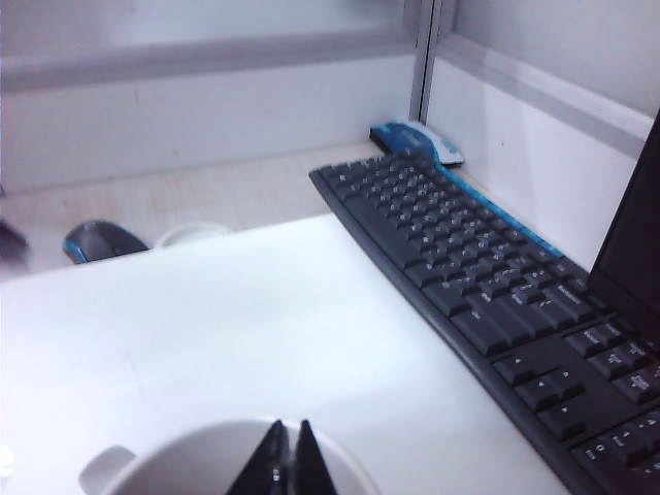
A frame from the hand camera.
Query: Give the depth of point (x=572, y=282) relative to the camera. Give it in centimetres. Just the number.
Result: 35.3
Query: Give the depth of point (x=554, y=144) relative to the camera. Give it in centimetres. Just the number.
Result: 49.9
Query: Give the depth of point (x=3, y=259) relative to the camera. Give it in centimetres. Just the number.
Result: 48.9
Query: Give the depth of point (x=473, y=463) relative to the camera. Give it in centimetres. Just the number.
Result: 26.4
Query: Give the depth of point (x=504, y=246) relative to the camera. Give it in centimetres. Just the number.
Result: 39.0
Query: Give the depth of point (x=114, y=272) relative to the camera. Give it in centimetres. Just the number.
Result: 39.2
